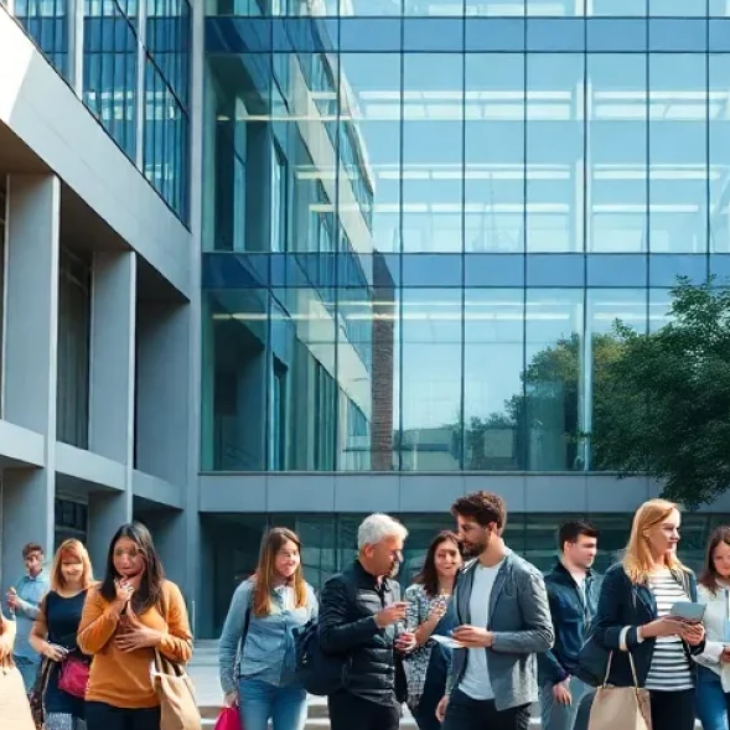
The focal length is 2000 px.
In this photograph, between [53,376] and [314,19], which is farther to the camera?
[314,19]

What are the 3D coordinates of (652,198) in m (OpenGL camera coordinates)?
(6.08, 3.52, -42.14)

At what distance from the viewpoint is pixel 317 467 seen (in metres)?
42.4

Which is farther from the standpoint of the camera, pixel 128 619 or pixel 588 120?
pixel 588 120

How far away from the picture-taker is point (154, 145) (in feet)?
126

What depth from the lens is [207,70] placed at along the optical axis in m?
43.0

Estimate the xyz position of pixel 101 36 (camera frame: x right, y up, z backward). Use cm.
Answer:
(-435, 542, -3326)

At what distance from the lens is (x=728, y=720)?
1306 cm

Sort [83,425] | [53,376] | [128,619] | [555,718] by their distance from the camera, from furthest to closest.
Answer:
1. [83,425]
2. [53,376]
3. [555,718]
4. [128,619]

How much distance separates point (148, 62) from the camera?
37440mm

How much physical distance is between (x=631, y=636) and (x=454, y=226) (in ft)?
106

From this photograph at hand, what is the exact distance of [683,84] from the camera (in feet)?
139

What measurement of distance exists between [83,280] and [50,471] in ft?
24.7

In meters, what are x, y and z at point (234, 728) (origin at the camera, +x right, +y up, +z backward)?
(-0.75, -2.11, -11.69)

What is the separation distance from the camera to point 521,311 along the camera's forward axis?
42042mm

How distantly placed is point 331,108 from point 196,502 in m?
8.86

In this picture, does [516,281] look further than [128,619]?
Yes

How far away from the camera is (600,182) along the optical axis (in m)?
42.3

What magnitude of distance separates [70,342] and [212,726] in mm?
15212

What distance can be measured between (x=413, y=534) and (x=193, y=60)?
435 inches

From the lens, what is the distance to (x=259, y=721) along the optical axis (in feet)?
38.0

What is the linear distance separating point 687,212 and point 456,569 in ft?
102

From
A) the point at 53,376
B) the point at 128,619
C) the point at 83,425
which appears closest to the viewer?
the point at 128,619
